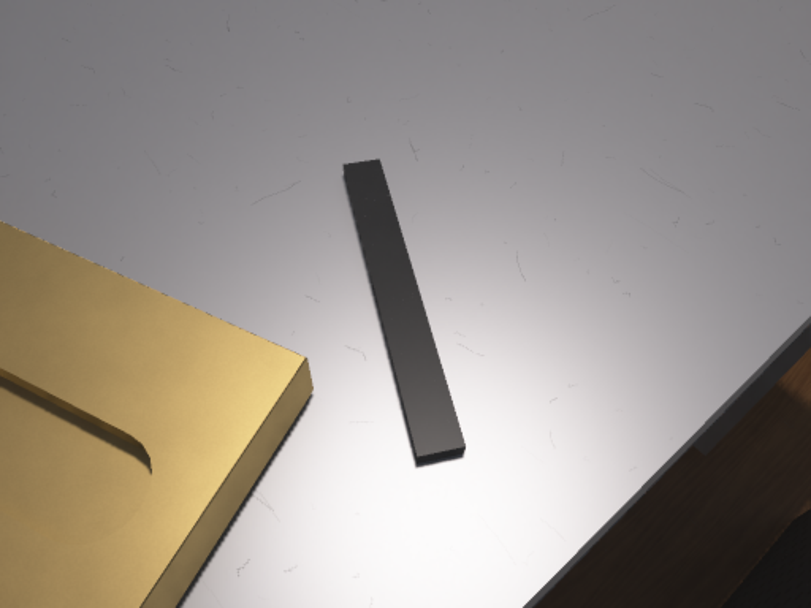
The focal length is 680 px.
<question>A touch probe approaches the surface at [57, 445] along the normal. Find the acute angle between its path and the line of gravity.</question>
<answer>About 0 deg</answer>
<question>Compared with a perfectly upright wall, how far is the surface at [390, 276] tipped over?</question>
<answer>About 90 deg</answer>
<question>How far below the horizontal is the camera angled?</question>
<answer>About 55 deg</answer>
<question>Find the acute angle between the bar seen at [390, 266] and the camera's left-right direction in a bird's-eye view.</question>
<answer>About 77 deg</answer>
